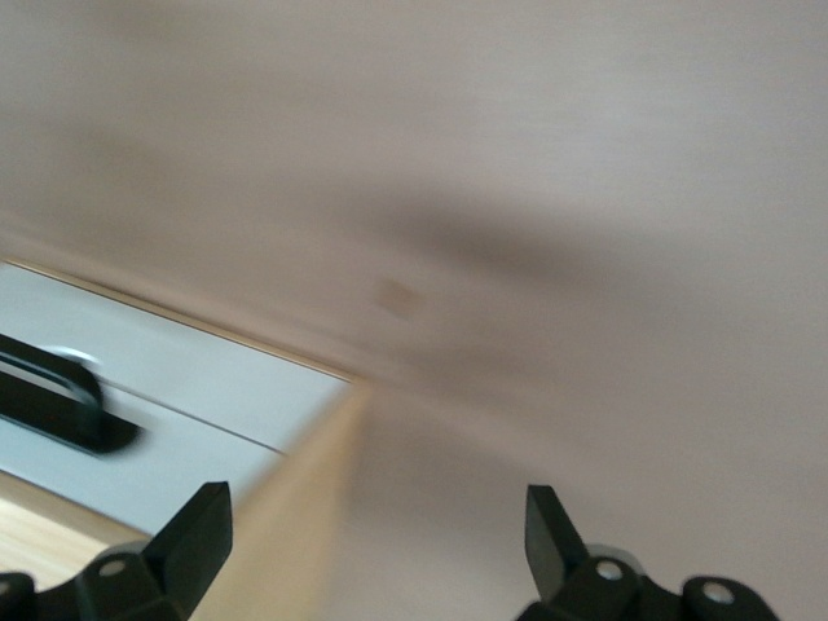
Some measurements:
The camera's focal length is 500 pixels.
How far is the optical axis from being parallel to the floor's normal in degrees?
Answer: roughly 22°
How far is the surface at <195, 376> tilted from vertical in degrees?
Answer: roughly 1°
